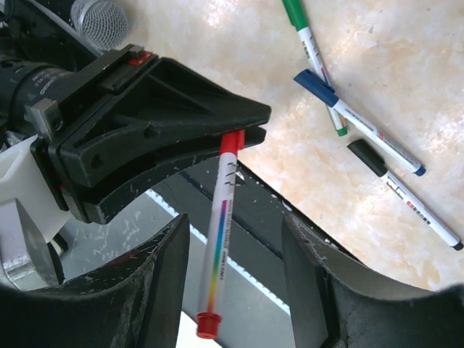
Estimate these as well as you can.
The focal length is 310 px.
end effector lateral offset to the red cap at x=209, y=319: 1 centimeter left.
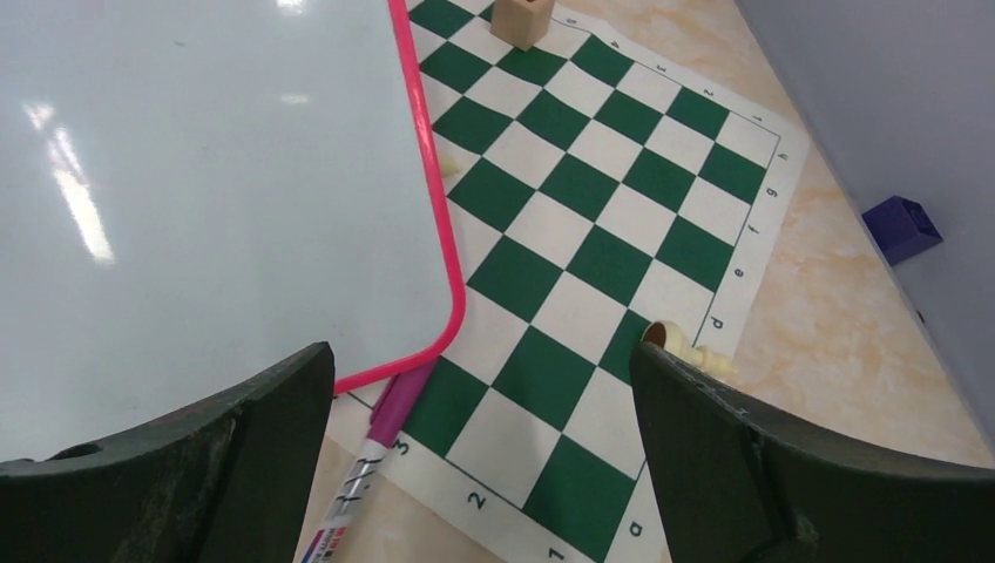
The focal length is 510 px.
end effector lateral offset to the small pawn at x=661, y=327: 8 centimeters right.
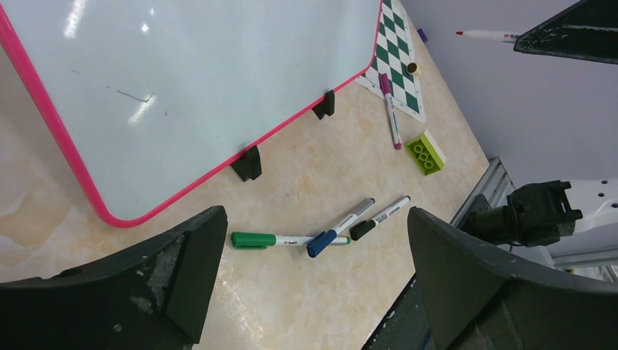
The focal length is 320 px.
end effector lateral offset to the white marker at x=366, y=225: 6 centimeters right.
